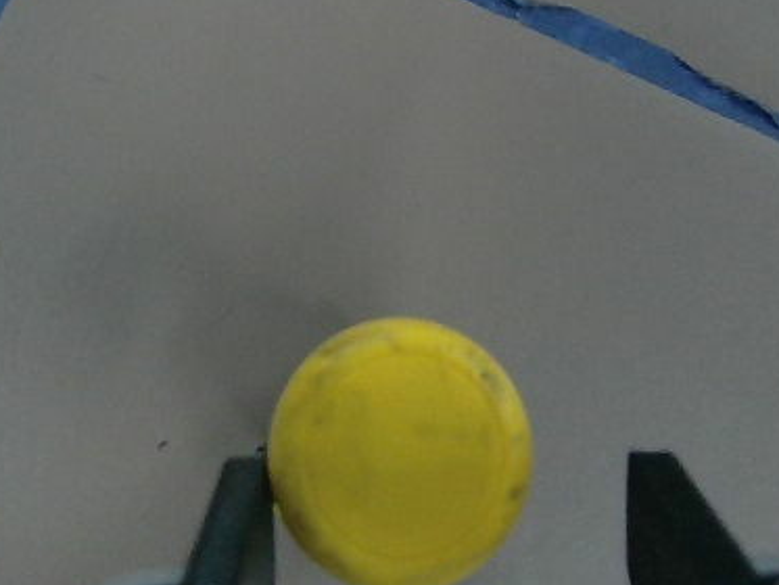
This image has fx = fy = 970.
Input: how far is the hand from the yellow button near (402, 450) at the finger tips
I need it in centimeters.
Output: 2.2
